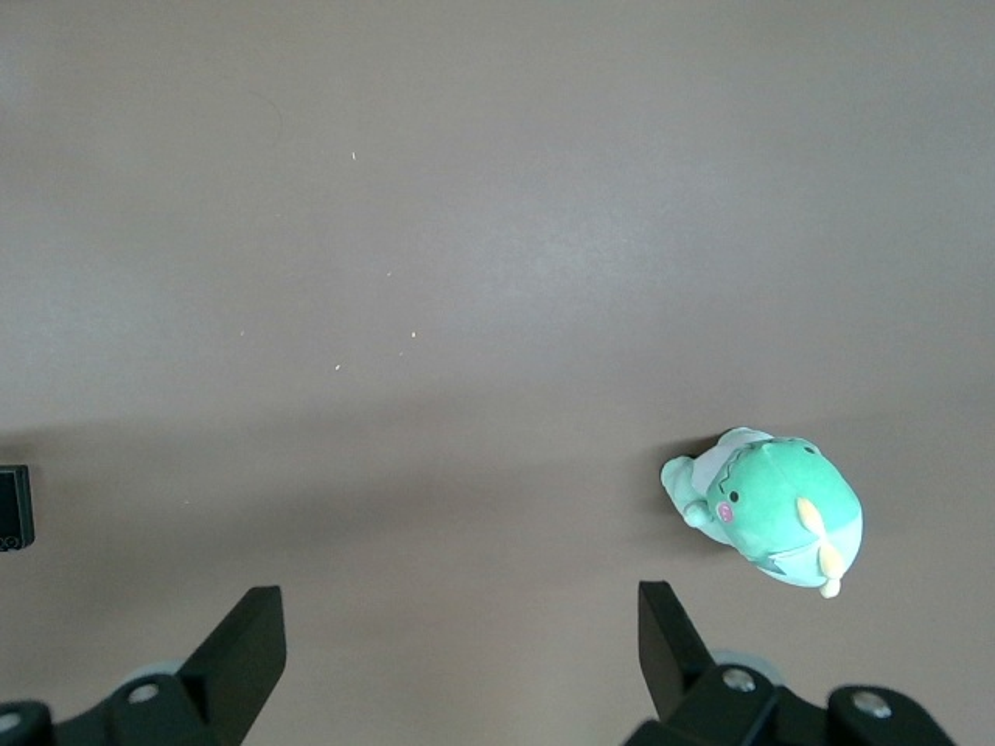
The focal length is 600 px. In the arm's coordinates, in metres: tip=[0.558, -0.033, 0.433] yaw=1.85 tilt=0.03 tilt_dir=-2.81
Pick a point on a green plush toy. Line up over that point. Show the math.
Green plush toy: at (762, 493)
Going straight down, the gripper lands at: (486, 400)
Error right in the image ≈ 0.201 m
Error up in the image ≈ -0.050 m
Image right, in the arm's axes = (cos(yaw), sin(yaw)) = (cos(1.85), sin(1.85)) = (-0.276, 0.961)
Image up, in the arm's axes = (-sin(yaw), cos(yaw)) = (-0.961, -0.276)
Move = error right · image right + error up · image up = 0.201 · (-0.276, 0.961) + (-0.050) · (-0.961, -0.276) = (-0.007, 0.207) m
Goal = tip + move = (0.558, -0.033) + (-0.007, 0.207) = (0.551, 0.174) m
Distance to move = √((-0.007)² + 0.207²) = 0.207 m
Lined up before moving (within 0.02 m)? 0.207 ≥ 0.02, so no
